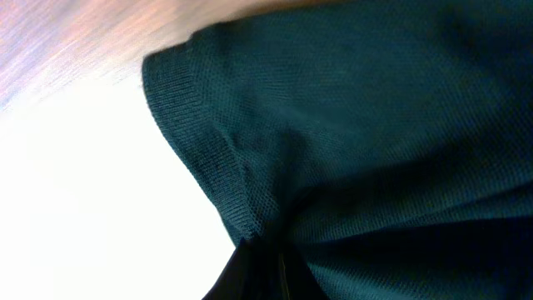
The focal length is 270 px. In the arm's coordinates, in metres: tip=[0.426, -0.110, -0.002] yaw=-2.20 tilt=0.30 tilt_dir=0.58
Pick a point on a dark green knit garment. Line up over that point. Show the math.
Dark green knit garment: pixel (366, 125)
Where the gripper would land: (263, 248)
Gap right in the image ≈ 0.030 m
Gap up in the image ≈ 0.042 m
Image right, in the arm's axes = (cos(yaw), sin(yaw)) = (cos(-2.20), sin(-2.20)) = (-0.589, -0.808)
Image up, in the arm's axes = (-sin(yaw), cos(yaw)) = (0.808, -0.589)
Move = gap right * image right + gap up * image up = 0.030 * (-0.589, -0.808) + 0.042 * (0.808, -0.589) = (0.016, -0.049) m
Goal = tip + move = (0.426, -0.110) + (0.016, -0.049) = (0.442, -0.159) m
Distance to move = sqrt(0.016^2 + (-0.049)^2) = 0.052 m
Lined up before the move (within 0.02 m)? 0.052 >= 0.02, so no
